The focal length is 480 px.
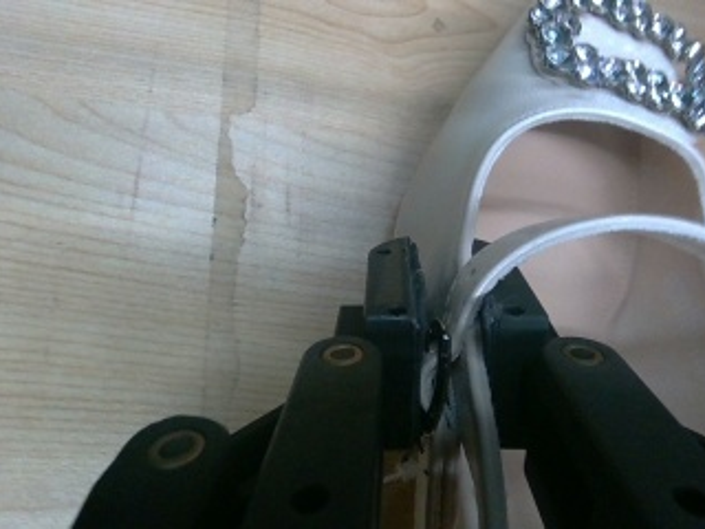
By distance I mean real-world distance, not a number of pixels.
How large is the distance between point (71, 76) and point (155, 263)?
57 millimetres

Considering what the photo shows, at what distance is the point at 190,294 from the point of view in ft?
0.428

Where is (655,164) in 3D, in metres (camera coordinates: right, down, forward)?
(0.102, -0.034, 0.153)

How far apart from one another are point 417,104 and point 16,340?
128 millimetres

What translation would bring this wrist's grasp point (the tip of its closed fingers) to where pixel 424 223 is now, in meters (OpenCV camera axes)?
(-0.001, -0.018, 0.006)

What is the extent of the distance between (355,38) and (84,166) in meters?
0.088

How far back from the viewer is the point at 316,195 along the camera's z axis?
141 millimetres

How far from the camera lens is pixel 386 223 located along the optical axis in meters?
0.143

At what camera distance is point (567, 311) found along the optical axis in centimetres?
14.3

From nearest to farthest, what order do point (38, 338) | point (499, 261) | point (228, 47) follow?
1. point (499, 261)
2. point (38, 338)
3. point (228, 47)

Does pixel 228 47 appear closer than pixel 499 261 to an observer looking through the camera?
No

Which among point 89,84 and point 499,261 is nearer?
point 499,261

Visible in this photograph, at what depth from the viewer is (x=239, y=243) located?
0.135m

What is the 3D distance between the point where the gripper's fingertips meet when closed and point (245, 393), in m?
0.056

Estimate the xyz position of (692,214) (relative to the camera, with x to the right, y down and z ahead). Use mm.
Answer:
(108, -16, 143)

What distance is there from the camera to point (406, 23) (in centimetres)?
15.8

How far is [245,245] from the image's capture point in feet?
0.444

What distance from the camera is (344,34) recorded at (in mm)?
153

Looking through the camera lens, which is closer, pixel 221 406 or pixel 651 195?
pixel 221 406

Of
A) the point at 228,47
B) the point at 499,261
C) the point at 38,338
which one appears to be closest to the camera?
the point at 499,261

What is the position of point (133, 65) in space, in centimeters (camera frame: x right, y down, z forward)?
(-6.2, -5.7, 14.0)

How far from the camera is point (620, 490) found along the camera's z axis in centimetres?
4.9

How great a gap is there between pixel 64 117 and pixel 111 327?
58 millimetres

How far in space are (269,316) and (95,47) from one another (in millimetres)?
90

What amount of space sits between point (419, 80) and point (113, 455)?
0.451ft

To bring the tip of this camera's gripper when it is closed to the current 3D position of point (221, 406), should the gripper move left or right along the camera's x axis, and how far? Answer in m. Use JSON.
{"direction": "left", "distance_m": 0.052}

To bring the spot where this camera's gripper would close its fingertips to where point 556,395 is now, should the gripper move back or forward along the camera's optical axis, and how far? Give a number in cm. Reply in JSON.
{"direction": "back", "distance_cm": 4.8}
